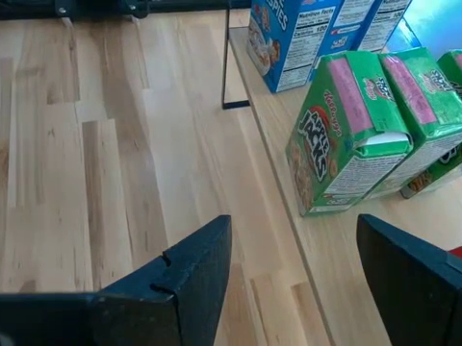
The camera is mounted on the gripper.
[request] If the camera pans steadily, which direction, right or left, makes the green cereal box at <349, 142> drop out of view soonest?
[reply] left
[request] Is a left pan the correct fix for the green cereal box at <349, 142> being off-centre?
[reply] no
